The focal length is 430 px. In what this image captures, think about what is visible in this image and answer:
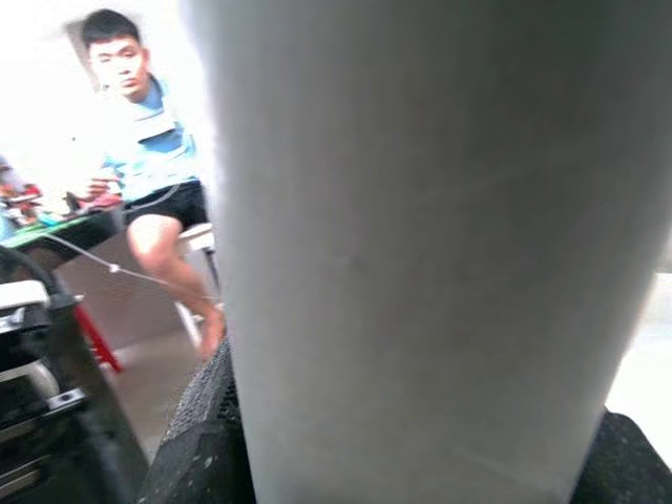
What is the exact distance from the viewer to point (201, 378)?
0.073 meters

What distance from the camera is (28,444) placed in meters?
0.247

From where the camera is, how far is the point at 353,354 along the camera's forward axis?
0.055 meters

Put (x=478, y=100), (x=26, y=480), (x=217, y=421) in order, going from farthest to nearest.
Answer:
(x=26, y=480)
(x=217, y=421)
(x=478, y=100)

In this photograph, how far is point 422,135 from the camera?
43 mm

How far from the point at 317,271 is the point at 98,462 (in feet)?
0.994

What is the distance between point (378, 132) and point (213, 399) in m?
0.050

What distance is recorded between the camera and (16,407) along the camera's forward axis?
241mm

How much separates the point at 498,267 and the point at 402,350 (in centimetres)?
1.5

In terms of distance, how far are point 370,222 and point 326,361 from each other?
2.0 cm

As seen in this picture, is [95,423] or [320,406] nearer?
[320,406]

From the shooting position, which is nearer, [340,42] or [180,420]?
[340,42]

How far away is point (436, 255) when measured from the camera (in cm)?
4.8

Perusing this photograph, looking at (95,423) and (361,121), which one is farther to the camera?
(95,423)

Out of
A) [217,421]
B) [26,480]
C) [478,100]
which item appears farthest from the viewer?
[26,480]

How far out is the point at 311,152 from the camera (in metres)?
0.046

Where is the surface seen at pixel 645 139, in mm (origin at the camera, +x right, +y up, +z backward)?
(33, 11, -45)

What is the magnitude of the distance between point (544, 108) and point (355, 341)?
34 mm

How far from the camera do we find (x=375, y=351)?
0.176 ft

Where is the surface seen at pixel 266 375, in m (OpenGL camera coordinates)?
(-0.010, -0.018, -0.061)

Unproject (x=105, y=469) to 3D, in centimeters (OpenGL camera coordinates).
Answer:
(-15.1, -14.6, -27.7)

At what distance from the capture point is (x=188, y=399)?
0.225ft
